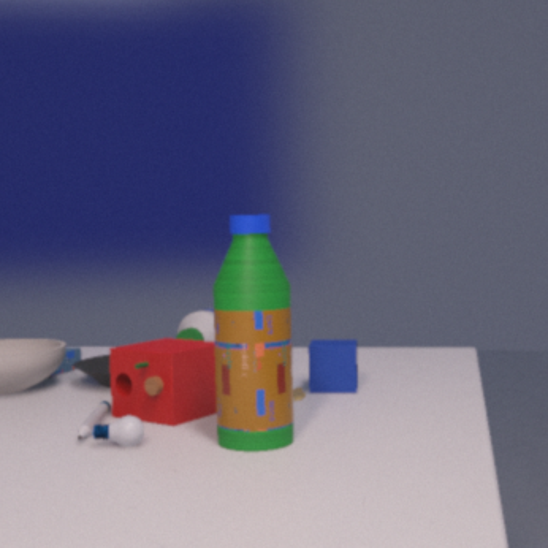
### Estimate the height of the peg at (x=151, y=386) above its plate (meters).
0.007

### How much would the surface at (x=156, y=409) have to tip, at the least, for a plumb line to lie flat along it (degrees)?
0

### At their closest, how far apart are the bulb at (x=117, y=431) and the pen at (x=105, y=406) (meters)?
0.013

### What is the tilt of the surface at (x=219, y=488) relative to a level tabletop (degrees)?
0

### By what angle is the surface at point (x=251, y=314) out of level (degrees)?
89

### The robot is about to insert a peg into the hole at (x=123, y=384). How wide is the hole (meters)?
0.020

